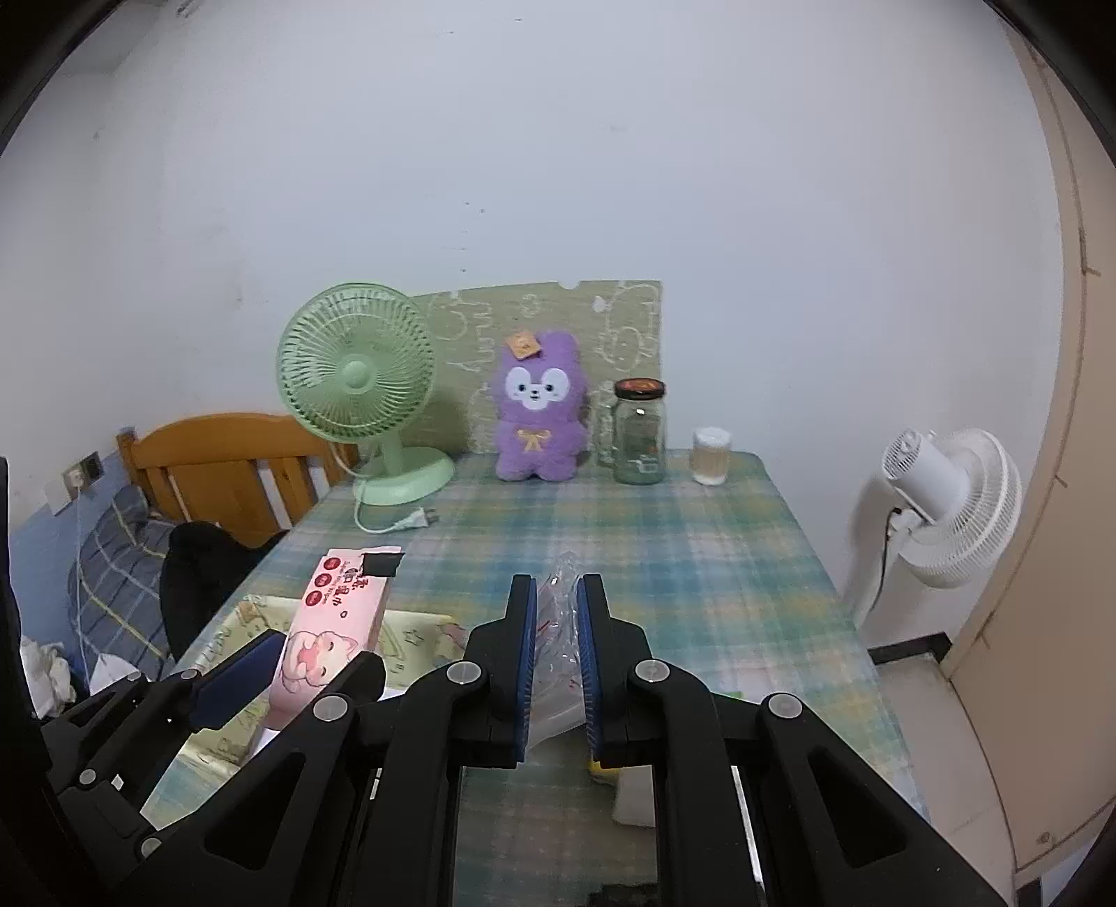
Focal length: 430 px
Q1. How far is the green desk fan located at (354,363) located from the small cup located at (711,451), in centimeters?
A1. 48.6

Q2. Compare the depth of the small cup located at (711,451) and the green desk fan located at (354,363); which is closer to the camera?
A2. green desk fan

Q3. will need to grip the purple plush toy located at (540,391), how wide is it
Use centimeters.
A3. 12.4

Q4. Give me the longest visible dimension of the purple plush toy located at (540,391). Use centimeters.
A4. 21.7

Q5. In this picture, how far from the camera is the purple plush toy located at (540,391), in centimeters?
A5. 60.6

